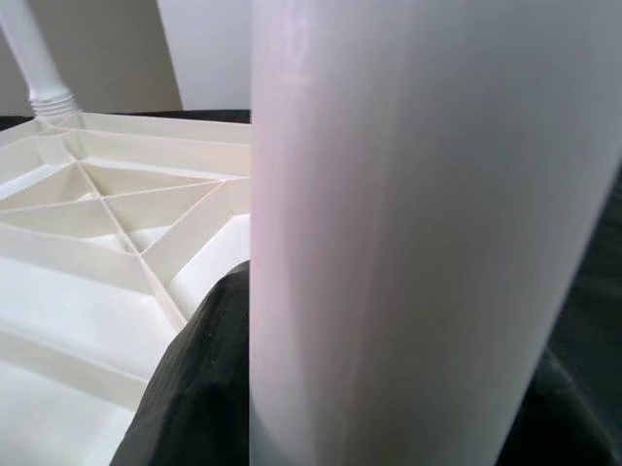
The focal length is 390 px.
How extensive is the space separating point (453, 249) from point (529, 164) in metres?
0.014

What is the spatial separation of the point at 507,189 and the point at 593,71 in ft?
0.055

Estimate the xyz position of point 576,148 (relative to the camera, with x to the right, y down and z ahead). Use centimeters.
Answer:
(3.4, -1.0, 5.0)

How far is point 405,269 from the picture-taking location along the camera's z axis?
0.055m

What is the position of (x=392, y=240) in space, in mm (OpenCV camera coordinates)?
(11, 2, 54)

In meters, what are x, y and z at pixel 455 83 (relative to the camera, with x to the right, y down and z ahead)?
(0.017, -0.017, 0.047)

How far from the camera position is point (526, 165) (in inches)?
1.97

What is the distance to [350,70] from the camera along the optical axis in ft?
0.155

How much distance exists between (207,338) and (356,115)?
0.133ft

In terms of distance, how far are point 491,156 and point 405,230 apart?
1.4 cm

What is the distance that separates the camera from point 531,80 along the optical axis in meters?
0.047

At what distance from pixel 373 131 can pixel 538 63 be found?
0.021 m

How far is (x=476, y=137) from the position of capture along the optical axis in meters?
0.049

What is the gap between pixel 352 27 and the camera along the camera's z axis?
46mm

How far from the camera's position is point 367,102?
0.048m

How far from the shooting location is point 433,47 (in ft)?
0.149

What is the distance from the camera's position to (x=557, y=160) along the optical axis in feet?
0.166
